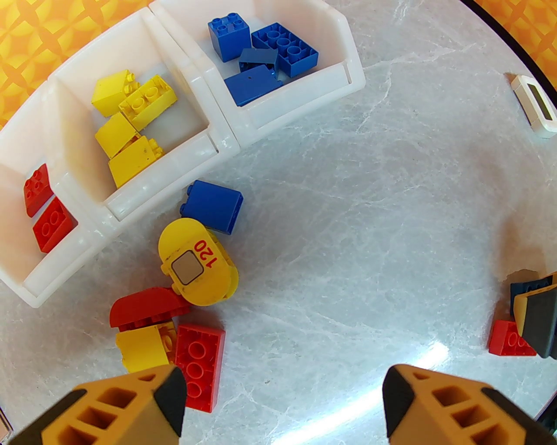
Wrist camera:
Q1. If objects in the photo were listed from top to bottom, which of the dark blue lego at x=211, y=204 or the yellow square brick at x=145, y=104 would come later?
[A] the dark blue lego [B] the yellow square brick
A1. A

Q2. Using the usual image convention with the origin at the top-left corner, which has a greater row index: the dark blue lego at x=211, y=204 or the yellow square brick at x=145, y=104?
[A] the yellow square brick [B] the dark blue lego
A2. B

